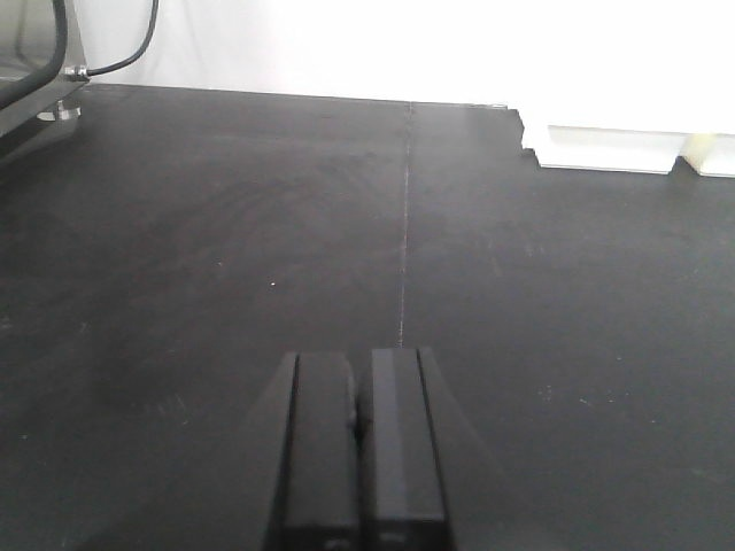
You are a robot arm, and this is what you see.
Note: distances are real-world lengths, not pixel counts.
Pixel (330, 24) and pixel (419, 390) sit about 71.7 cm from each other.
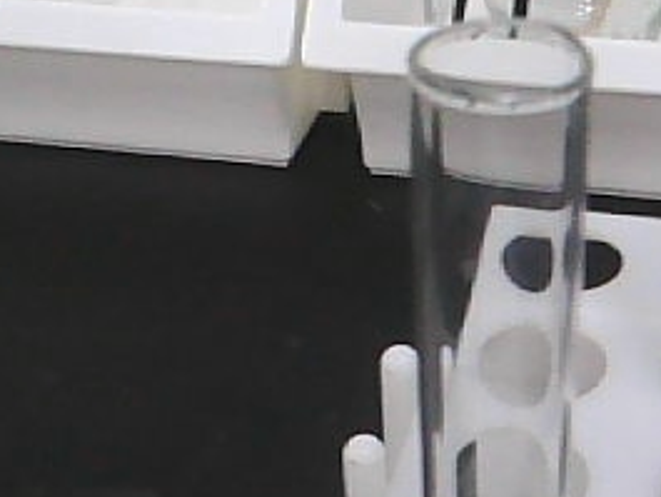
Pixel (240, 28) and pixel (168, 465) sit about 15.7 cm from each other.
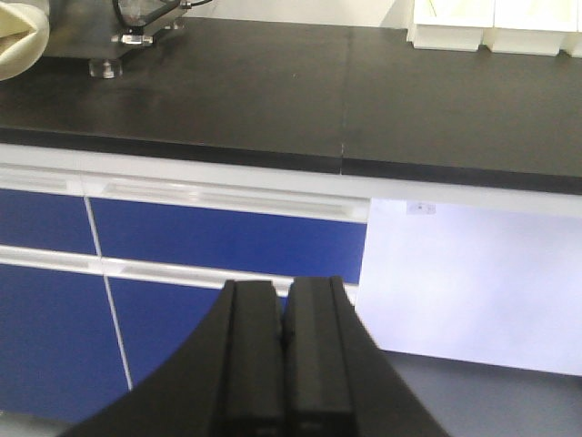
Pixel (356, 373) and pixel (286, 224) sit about 52.5 cm from each other.
